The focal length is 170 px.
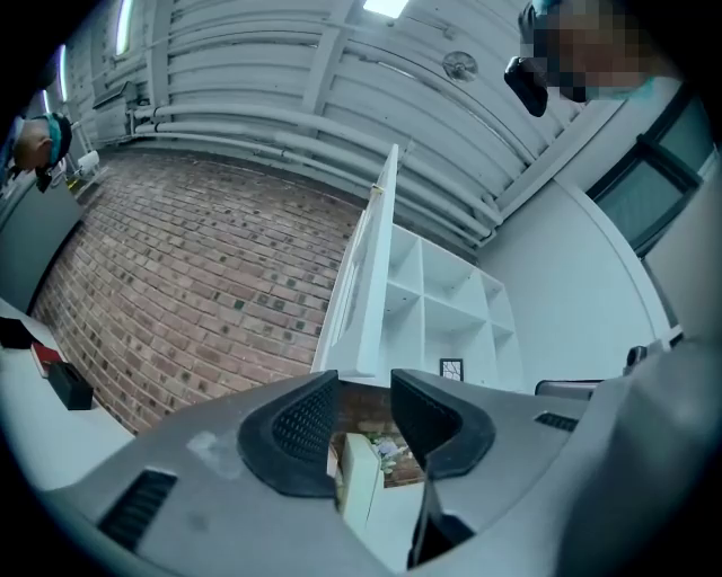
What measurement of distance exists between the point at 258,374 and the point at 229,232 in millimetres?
702

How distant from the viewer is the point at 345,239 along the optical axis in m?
0.987

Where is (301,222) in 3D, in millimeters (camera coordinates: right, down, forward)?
(-356, -381, 923)

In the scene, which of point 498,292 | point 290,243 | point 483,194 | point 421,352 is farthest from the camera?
point 483,194

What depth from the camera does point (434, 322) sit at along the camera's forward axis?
0.765 metres

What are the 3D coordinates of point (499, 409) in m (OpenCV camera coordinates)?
(0.044, 0.040, 0.039)

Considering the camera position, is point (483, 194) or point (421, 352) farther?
point (483, 194)

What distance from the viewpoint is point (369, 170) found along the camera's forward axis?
1.037 metres

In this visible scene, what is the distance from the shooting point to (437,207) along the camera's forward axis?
1220 mm

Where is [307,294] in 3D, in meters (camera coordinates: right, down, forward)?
(-0.251, 0.031, 0.746)

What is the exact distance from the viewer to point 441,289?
1004 mm

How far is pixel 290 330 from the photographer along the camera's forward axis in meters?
0.647

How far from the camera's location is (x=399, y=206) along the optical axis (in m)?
1.325

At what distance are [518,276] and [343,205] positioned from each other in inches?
58.56

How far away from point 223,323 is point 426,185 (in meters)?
1.643

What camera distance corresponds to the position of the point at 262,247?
760 millimetres

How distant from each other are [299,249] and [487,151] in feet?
5.607

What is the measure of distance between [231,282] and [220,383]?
413 millimetres

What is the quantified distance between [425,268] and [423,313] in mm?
431

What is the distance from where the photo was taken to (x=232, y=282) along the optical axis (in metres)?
0.634

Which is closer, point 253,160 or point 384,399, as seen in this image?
point 384,399

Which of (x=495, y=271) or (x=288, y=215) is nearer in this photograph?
(x=288, y=215)

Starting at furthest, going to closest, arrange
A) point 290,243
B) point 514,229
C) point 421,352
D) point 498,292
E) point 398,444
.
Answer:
point 514,229 → point 498,292 → point 290,243 → point 398,444 → point 421,352
